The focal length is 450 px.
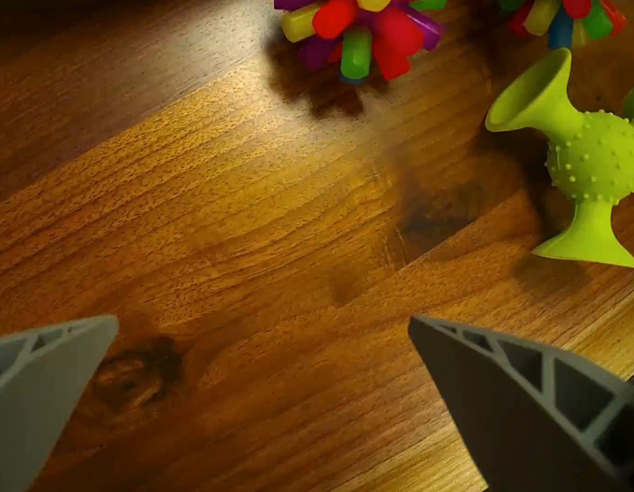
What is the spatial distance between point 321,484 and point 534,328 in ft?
0.447

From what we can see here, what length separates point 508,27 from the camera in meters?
0.234

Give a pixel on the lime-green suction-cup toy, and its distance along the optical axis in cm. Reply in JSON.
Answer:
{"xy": [592, 158], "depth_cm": 20.4}

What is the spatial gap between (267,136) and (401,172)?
0.069m

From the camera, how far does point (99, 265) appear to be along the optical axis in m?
0.199

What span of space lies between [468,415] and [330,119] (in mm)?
158

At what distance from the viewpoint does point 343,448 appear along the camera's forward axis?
0.227 m

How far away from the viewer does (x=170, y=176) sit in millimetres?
203

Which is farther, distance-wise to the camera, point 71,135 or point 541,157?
point 541,157

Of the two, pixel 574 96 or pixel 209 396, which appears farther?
pixel 574 96

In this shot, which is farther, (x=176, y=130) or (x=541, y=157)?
(x=541, y=157)

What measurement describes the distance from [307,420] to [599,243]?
158 millimetres

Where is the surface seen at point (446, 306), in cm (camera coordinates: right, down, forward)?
(6.6, 3.1, 23.4)

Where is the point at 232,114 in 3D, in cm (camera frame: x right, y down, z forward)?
(-3.9, -6.2, 20.8)

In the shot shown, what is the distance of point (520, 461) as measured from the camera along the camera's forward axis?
7.9cm

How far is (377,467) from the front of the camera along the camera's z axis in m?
0.231

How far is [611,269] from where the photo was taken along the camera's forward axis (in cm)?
25.5

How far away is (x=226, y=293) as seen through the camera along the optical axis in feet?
0.694
